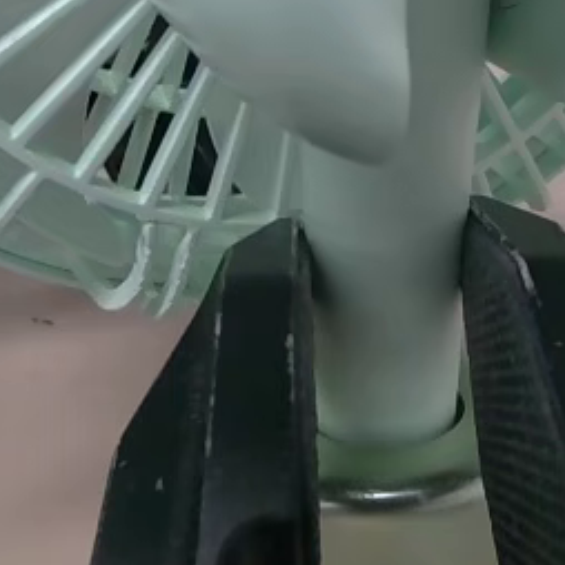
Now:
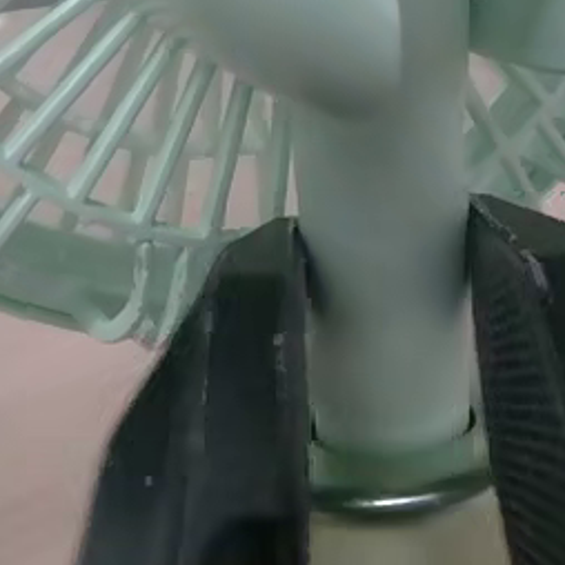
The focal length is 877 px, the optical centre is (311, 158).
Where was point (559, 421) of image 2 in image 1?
on the gripper
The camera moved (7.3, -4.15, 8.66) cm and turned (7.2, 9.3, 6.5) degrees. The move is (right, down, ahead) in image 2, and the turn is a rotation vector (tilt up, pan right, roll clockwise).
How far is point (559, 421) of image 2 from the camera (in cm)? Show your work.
Match in image 1: it moves with the camera, so can't triangulate
Depth ~ 6.4 cm
